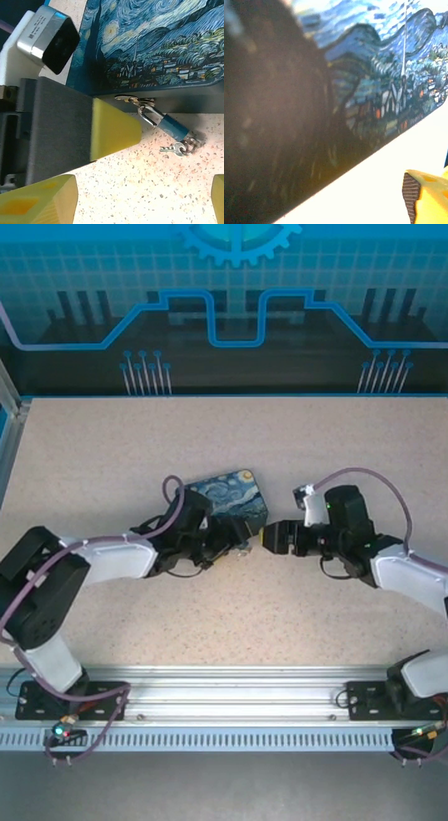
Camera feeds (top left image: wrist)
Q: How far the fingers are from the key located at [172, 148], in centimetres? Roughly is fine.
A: Looks like 11 cm.
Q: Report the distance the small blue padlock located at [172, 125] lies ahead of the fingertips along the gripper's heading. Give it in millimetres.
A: About 84 mm, forward only.
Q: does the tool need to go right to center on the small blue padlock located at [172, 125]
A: yes
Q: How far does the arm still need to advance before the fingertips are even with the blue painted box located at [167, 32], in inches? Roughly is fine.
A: The blue painted box located at [167, 32] is 3 in ahead.
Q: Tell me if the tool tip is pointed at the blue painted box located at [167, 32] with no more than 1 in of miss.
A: no
